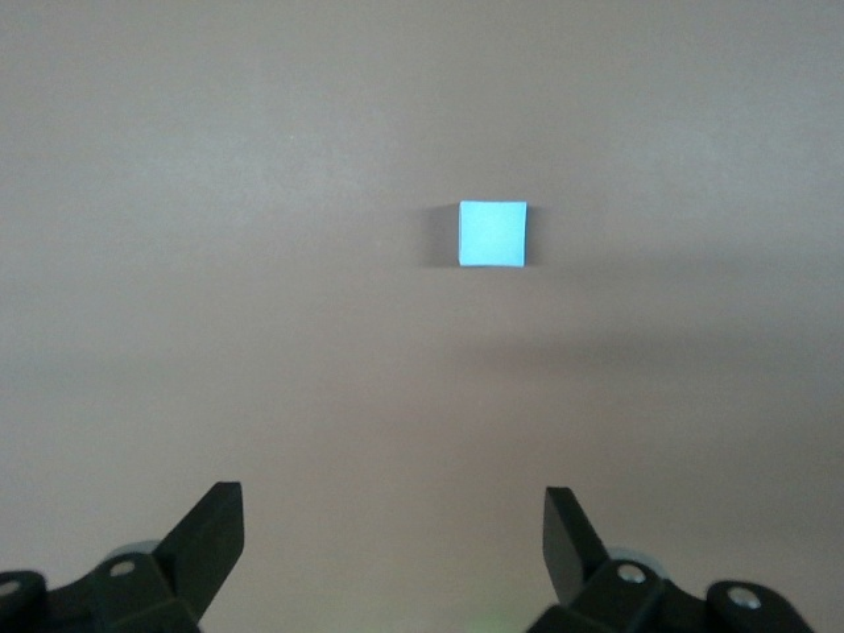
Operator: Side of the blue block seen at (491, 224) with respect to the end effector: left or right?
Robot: Right
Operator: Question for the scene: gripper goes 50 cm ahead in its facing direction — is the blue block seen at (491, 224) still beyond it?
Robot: No
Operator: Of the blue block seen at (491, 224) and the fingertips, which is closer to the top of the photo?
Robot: The blue block seen at (491, 224)
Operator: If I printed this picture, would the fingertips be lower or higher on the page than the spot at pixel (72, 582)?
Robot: Higher
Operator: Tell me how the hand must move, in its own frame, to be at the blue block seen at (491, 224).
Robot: 7.1 cm right, 12.5 cm up, 32.9 cm forward
